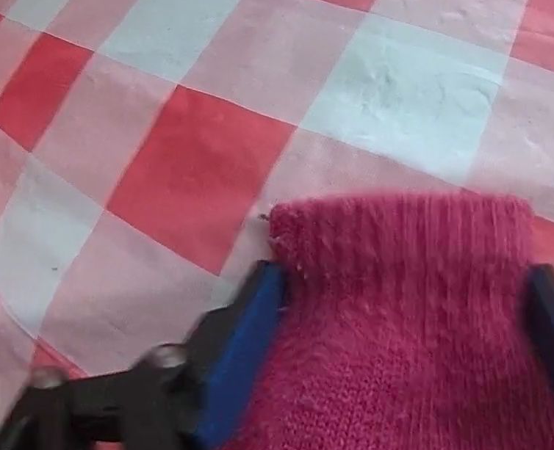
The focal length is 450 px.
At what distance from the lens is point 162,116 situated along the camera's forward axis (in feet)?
0.539

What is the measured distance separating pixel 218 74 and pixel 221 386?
117 mm

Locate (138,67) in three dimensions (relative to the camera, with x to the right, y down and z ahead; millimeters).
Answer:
(-61, -62, 176)

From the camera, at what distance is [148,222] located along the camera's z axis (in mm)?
151

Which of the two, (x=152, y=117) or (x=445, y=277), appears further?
(x=152, y=117)

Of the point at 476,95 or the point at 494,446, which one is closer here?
the point at 494,446

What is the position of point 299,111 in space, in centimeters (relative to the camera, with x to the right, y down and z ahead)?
(0.7, -3.8, 14.8)

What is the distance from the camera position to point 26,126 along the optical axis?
187mm

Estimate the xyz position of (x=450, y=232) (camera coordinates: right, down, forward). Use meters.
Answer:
(0.046, 0.003, 0.115)

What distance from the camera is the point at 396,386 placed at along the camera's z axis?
0.374 ft

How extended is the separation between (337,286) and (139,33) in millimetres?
141

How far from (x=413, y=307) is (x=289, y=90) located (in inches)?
3.31

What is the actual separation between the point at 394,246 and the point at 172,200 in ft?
0.249

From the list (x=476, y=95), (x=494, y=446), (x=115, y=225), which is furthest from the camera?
(x=115, y=225)

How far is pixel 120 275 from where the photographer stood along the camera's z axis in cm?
14.9

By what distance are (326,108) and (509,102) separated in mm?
62

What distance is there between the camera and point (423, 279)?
11.7 cm

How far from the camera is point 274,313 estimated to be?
12.1 centimetres

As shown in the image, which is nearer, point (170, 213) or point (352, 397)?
point (352, 397)

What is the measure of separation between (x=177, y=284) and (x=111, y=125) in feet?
0.237

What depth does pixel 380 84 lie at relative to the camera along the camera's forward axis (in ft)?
0.471

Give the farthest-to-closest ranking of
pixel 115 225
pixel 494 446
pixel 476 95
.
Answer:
1. pixel 115 225
2. pixel 476 95
3. pixel 494 446

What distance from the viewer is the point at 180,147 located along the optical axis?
0.515ft
